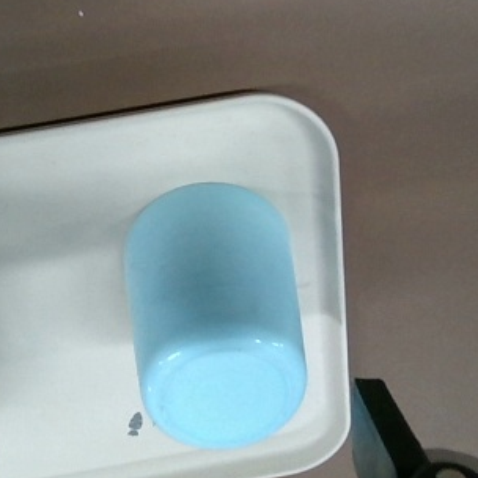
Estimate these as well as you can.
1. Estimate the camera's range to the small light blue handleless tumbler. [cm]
21.5 centimetres
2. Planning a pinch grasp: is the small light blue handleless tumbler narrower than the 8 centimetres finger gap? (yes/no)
yes
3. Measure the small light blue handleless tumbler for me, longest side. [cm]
10.3 centimetres
